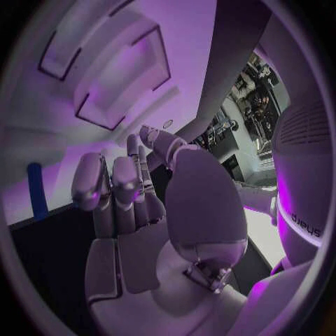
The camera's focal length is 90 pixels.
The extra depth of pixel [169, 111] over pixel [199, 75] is 4 centimeters.
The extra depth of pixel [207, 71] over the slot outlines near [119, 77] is 6 centimeters.
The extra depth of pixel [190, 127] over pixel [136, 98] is 27 centimeters.
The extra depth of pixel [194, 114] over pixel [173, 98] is 11 centimeters.
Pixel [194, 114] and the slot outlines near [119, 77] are 23 centimeters apart.
